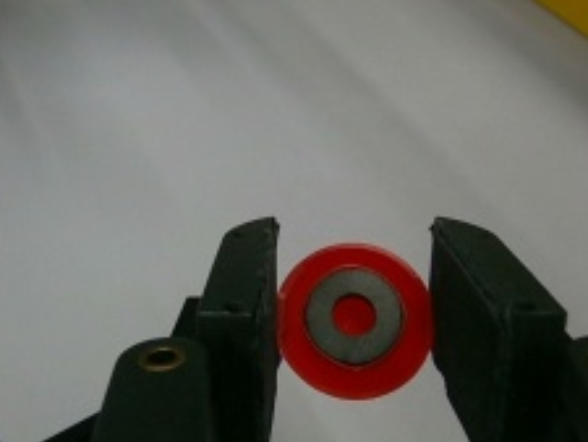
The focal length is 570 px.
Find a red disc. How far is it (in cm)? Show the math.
Position in the image: (356, 380)
Opposite edges: (355, 244), (355, 398)
Apparent span = 398 - 244 = 154 px
Real span ≈ 2.4 cm
Depth = focal length × real span / apparent span = 570 × 2.4 / 154 = 8.9 cm
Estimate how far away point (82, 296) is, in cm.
21.1
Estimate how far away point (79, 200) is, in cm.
23.7
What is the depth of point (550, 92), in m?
0.268
